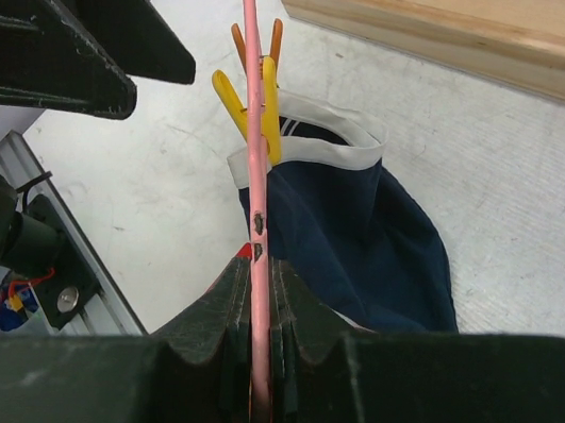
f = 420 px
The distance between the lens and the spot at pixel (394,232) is 0.326 m.
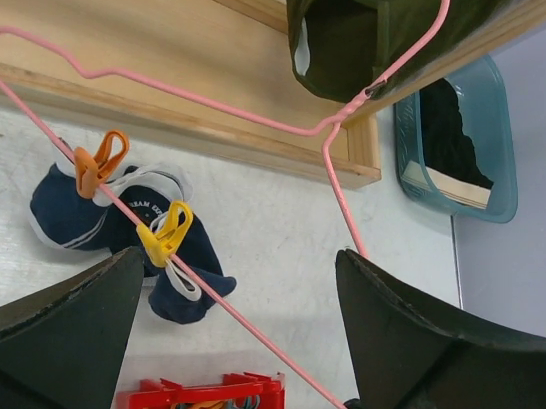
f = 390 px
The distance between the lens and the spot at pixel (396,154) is 0.688 m.
